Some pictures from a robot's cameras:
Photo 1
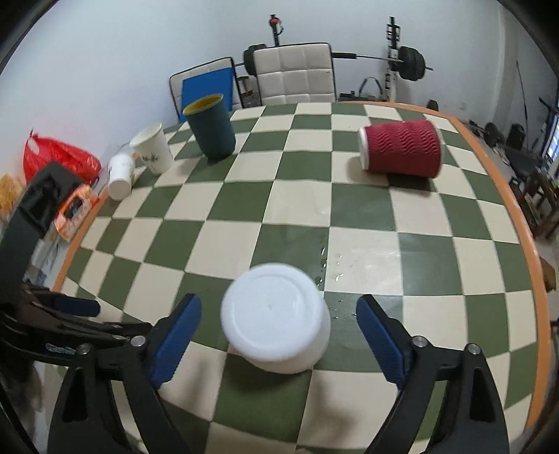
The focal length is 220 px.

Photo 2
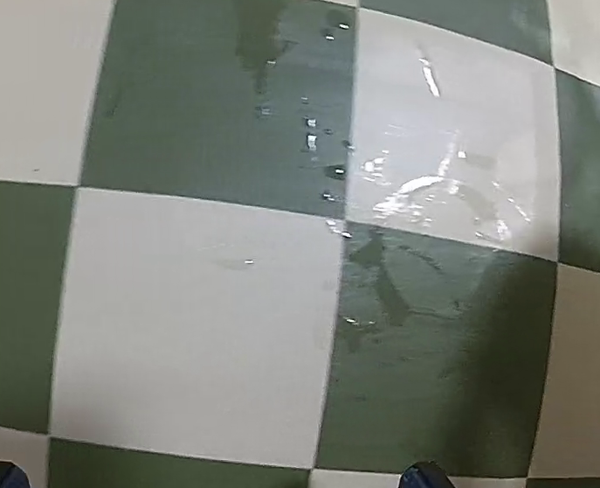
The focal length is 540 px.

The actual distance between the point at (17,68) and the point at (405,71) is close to 13 centimetres.
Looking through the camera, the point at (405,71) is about 17 centimetres away.
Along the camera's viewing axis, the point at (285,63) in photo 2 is 17 centimetres out.
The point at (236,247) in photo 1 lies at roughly 27 centimetres from the camera.
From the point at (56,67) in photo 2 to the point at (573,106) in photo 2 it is 19 centimetres.
